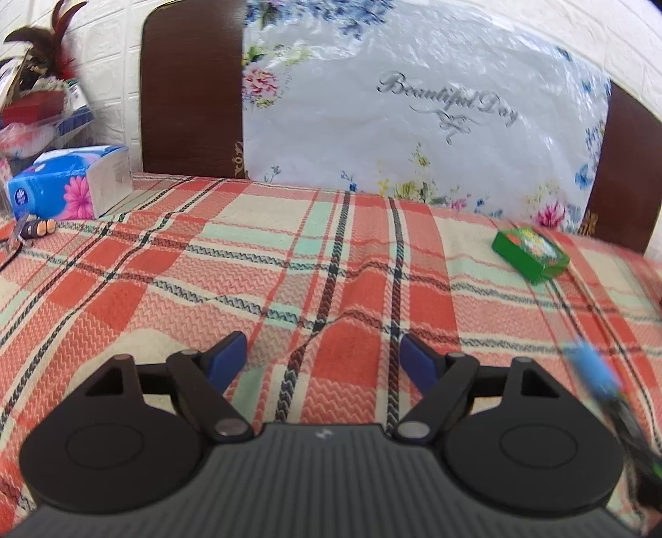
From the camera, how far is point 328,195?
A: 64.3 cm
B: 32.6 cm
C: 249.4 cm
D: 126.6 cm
B: 32.6 cm
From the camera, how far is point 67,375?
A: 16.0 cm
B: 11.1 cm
B: 11.1 cm
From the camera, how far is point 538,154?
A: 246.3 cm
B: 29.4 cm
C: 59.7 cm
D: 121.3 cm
B: 29.4 cm
